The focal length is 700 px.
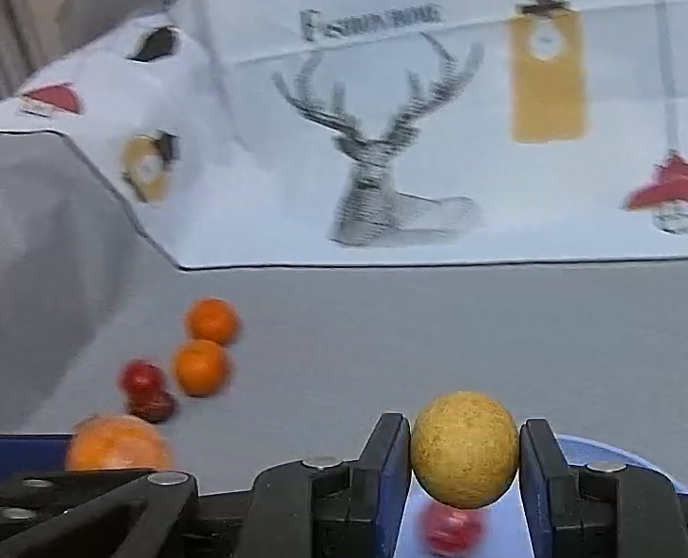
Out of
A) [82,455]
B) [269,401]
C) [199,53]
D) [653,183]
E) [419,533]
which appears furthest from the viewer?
[199,53]

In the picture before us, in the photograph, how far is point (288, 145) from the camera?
0.654 metres

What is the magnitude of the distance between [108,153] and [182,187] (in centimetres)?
8.8

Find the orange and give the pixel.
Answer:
[120, 446]

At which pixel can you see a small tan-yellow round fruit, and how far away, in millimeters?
(464, 460), 125 millimeters

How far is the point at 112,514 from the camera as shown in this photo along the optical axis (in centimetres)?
8.9

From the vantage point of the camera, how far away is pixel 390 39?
1.949 ft

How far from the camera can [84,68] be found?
63.2 centimetres

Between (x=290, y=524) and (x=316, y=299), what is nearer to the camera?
(x=290, y=524)

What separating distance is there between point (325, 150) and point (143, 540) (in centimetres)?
57.1

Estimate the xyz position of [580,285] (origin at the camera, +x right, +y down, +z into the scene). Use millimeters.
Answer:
(154, 4, 443)

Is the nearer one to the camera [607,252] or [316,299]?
[607,252]

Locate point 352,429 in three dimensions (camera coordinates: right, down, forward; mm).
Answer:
(4, 86, 399)

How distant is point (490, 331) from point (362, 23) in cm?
31.8

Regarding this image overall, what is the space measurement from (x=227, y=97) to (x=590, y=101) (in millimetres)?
344

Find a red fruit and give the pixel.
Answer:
[451, 529]

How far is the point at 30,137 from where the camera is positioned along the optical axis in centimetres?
53.0

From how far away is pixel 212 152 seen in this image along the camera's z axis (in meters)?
0.674

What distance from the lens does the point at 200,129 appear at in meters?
0.661

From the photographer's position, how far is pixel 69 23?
816mm
